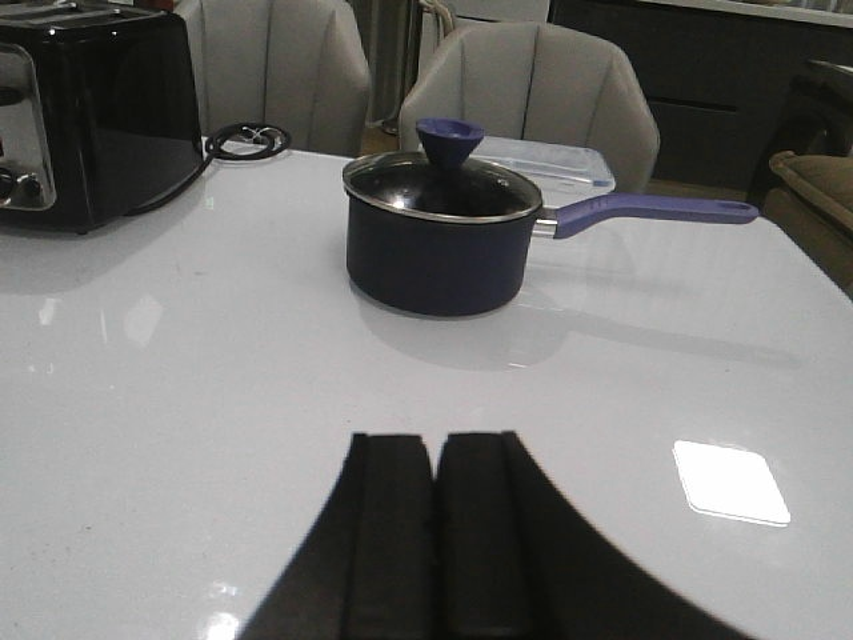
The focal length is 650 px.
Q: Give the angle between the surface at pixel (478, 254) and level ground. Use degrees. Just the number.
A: 81
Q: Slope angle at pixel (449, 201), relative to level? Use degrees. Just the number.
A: 11
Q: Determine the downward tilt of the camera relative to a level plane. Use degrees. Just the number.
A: 30
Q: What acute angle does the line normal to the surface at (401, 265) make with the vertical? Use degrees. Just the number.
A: 83
